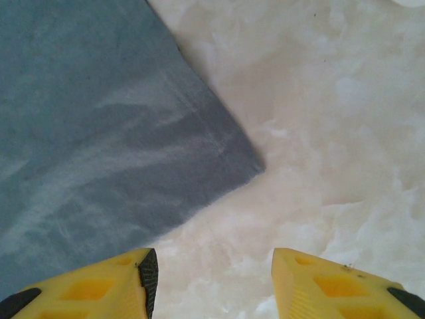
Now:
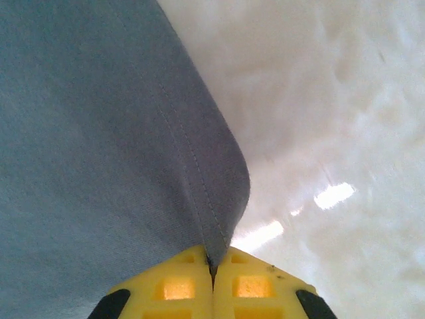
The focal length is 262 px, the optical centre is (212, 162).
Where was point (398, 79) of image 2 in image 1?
out of view
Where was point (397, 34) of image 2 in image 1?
out of view
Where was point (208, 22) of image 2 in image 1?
[314, 170]
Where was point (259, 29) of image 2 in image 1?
[349, 178]
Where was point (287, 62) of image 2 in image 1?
[370, 201]
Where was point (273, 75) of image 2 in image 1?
[358, 208]
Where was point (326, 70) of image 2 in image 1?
[402, 211]
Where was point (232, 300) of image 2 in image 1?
on the gripper
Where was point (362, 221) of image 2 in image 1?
out of view
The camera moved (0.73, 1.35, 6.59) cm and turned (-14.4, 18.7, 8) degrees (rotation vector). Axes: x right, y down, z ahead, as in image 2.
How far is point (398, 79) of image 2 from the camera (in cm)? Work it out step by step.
Same point in image 1: out of view, so can't triangulate
Depth by eye ≈ 10.8 cm
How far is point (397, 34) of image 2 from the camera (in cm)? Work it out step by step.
Same point in image 1: out of view, so can't triangulate
Depth by eye ≈ 10.4 cm
